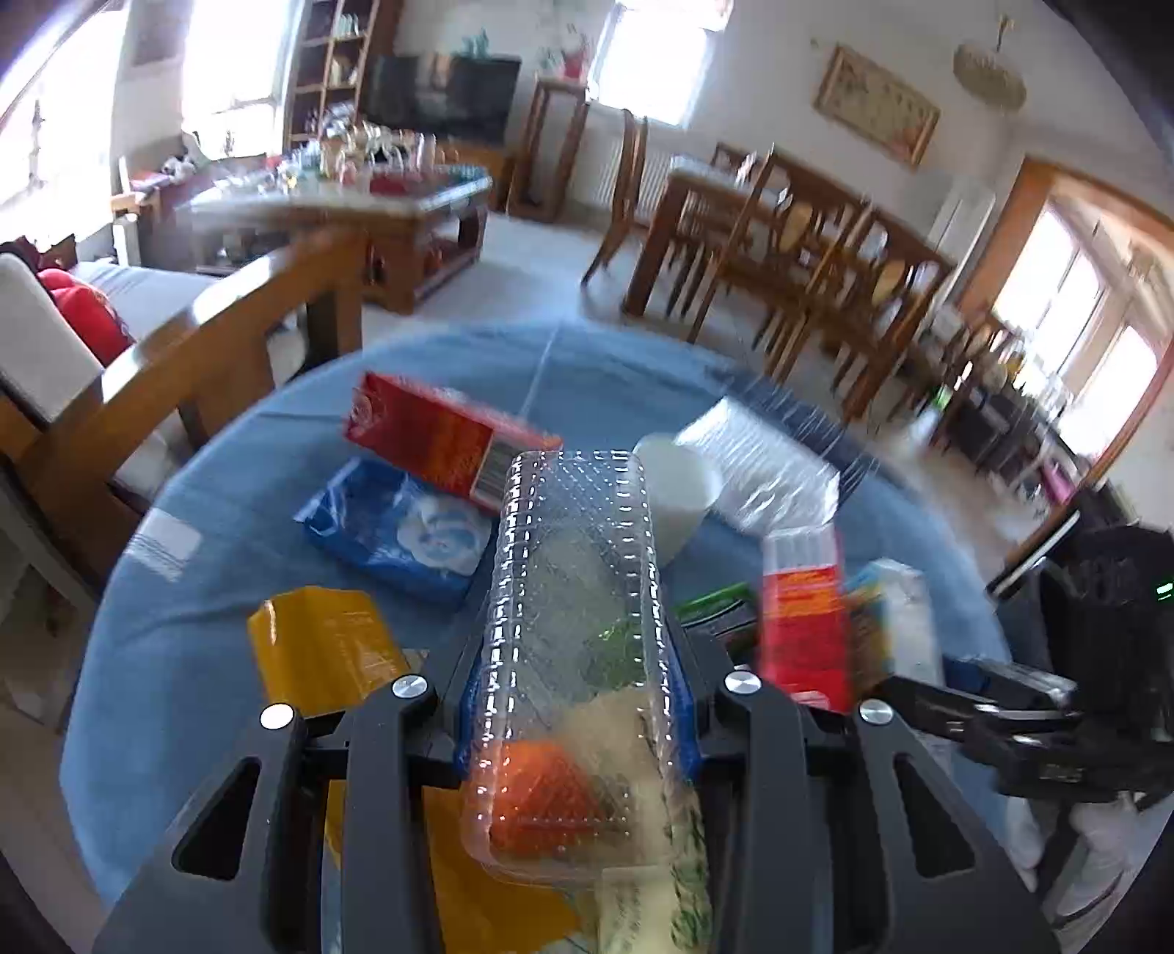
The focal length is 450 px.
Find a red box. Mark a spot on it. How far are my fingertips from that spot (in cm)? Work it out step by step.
Where the fingertips would meet: at (576, 608), depth ≈ 13.1 cm
Red box: at (439, 439), depth ≈ 18.7 cm
Ahead = object depth − fingertip depth = 18.7 − 13.1 = 5.6 cm
Right of the fingertips ≈ -5.8 cm
Down from the fingertips ≈ -5.6 cm
Total distance = √(ahead² + right² + down²) = √(5.6² + (-5.8)² + (-5.6)²) = 9.8 cm
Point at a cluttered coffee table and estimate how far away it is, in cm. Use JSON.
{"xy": [344, 197], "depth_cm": 131.1}
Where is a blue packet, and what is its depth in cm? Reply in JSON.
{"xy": [396, 535], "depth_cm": 17.4}
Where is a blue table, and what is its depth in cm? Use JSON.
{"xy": [219, 557], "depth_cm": 14.7}
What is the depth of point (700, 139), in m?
2.499
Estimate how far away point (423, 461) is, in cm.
18.9
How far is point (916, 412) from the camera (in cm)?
252.0
